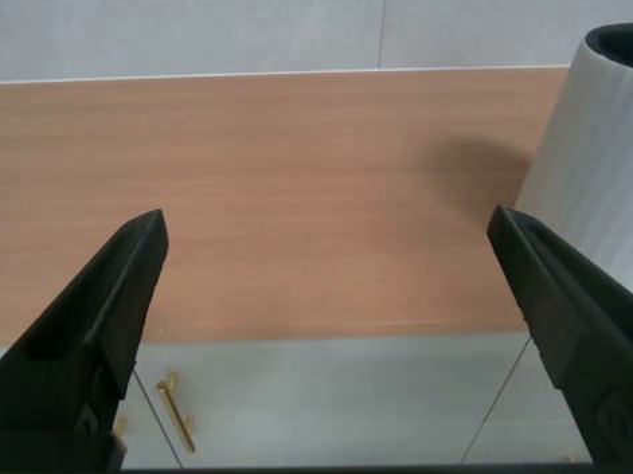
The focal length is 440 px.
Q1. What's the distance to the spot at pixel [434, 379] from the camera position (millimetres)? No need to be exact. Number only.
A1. 481

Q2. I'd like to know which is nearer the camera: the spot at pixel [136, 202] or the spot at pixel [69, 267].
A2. spot at pixel [69, 267]

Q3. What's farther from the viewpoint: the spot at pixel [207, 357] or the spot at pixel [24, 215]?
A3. spot at pixel [24, 215]

